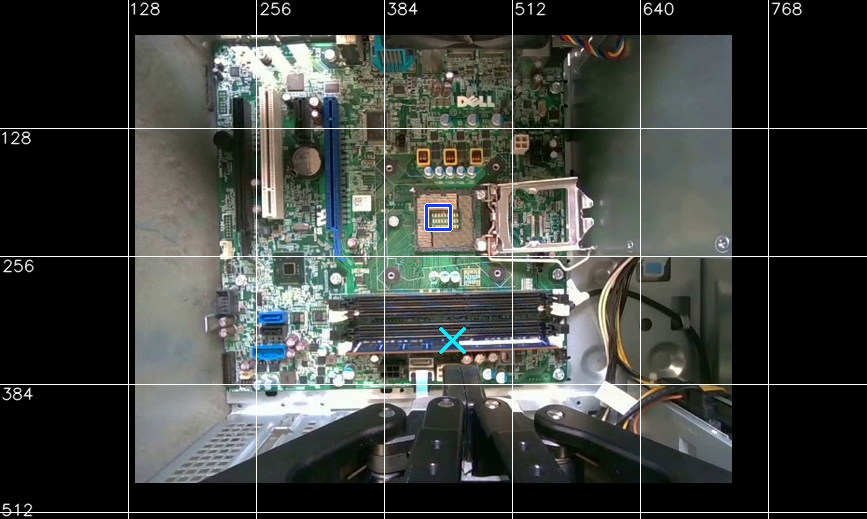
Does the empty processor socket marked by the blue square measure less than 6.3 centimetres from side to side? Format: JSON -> {"result": true}
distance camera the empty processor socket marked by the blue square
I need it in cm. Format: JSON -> {"result_cm": 25.9}
